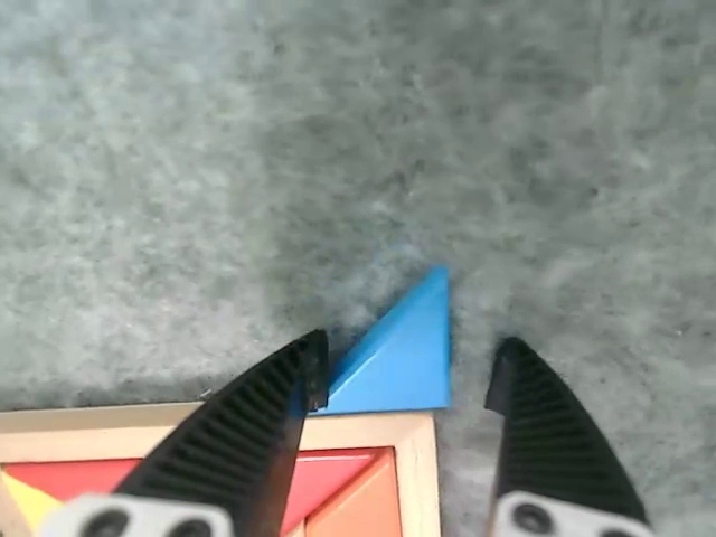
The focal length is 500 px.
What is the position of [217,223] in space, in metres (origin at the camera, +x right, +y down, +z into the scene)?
(-0.034, -0.010, 0.111)

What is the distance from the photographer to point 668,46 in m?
0.093

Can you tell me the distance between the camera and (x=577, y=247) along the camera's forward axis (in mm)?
109

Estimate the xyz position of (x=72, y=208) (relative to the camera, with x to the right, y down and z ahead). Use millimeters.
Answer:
(-65, -13, 111)

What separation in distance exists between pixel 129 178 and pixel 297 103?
0.131 ft

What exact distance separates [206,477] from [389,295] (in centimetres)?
5.4

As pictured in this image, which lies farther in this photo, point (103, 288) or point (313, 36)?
point (103, 288)

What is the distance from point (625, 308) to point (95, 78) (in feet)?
0.400

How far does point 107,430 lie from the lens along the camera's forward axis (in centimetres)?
12.3

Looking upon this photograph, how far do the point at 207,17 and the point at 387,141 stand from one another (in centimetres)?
4.1

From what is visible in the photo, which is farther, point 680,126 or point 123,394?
point 123,394

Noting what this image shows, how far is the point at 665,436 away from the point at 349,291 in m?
0.090

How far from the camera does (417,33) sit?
9.4cm

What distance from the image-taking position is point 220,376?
12.8 centimetres

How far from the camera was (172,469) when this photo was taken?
0.081m

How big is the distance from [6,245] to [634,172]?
0.452ft

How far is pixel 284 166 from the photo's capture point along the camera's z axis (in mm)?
105

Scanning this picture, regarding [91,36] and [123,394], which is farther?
[123,394]

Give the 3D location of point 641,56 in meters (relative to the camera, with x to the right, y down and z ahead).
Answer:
(0.050, -0.040, 0.094)

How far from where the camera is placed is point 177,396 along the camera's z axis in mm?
130

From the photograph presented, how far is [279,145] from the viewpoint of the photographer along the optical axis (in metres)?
0.103
